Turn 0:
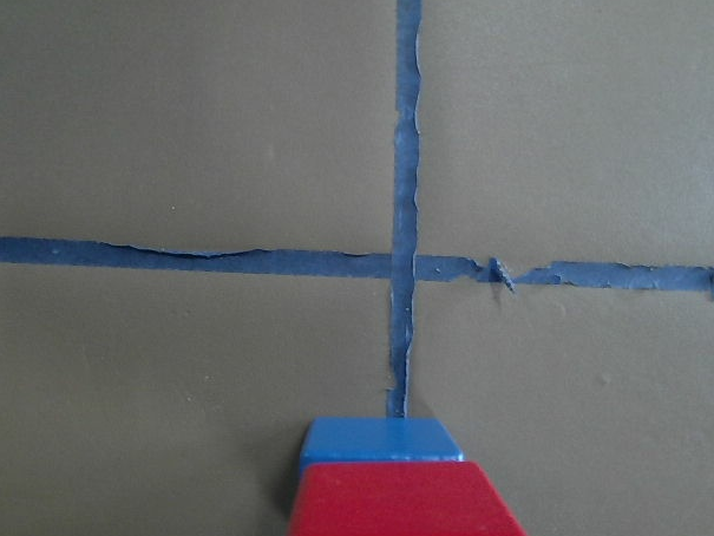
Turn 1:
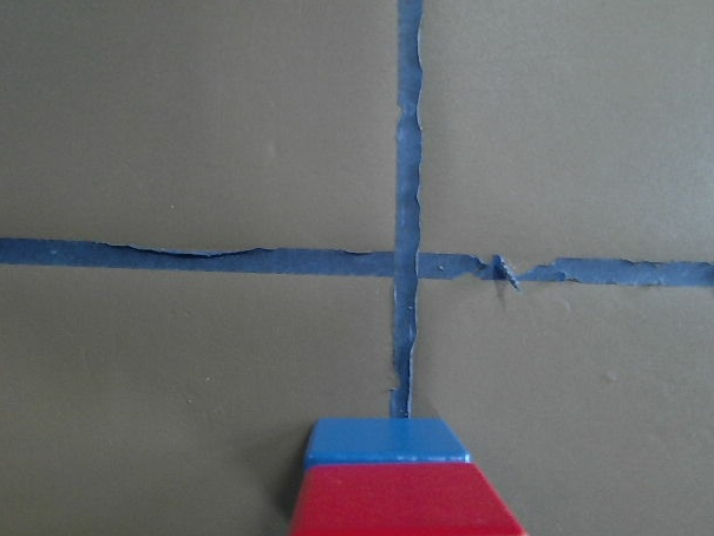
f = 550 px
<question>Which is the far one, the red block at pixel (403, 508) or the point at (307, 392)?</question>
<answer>The point at (307, 392)</answer>
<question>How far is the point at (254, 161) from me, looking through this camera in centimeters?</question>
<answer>21.2 centimeters</answer>
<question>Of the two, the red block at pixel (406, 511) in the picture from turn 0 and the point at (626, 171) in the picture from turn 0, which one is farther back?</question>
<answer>The point at (626, 171) in the picture from turn 0</answer>
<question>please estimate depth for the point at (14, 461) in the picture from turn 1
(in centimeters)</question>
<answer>20.4 centimeters</answer>
